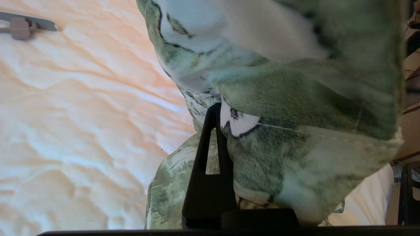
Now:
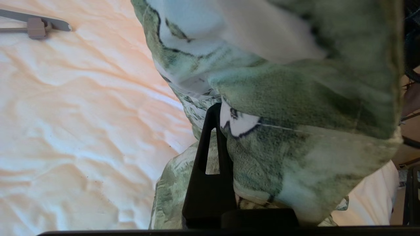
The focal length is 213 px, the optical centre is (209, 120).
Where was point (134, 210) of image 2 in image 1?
[124, 217]
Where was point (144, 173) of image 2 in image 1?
[135, 177]
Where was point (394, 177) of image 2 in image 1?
[389, 175]
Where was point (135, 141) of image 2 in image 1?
[126, 145]
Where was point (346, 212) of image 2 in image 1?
[342, 213]
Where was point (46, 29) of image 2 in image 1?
[30, 28]
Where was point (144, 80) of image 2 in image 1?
[135, 81]
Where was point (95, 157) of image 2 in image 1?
[84, 163]
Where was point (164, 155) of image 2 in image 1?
[156, 158]
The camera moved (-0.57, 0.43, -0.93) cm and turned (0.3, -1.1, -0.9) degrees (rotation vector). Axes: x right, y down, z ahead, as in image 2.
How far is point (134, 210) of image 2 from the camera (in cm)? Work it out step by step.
Same point in image 1: (124, 217)
Lens distortion: small
With the camera's turn undone = (124, 217) rotated by (-0.3, 1.1, 0.9) degrees = (127, 216)
Parallax in x = 127 − 134 = -7 px, too small to triangulate
Estimated depth ≈ 30.0 cm
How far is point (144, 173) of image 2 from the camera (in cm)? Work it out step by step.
Same point in image 1: (135, 177)
Lens distortion: small
With the camera's turn undone = (135, 177) rotated by (-0.3, 1.1, 0.9) degrees = (139, 177)
Parallax in x = 139 − 144 = -5 px, too small to triangulate
Estimated depth ≈ 33.3 cm
